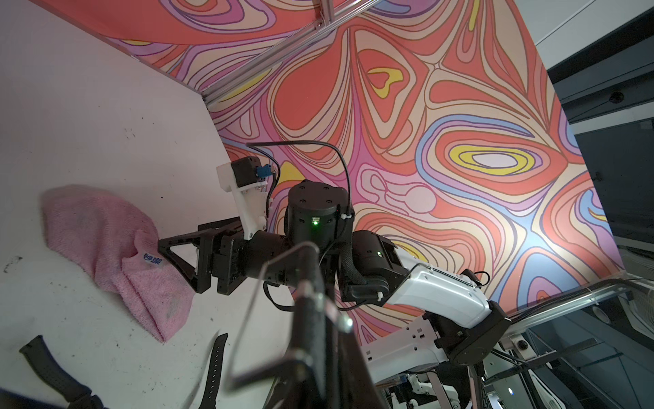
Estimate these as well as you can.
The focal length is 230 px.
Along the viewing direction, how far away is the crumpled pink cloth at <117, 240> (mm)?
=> 302 mm
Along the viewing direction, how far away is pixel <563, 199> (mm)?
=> 658 mm
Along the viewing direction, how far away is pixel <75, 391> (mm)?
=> 204 mm
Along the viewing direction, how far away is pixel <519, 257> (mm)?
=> 686 mm
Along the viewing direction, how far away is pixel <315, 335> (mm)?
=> 70 mm
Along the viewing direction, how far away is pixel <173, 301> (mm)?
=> 337 mm
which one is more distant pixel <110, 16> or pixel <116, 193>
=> Pixel <110, 16>
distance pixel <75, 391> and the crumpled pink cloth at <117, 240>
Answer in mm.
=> 156 mm
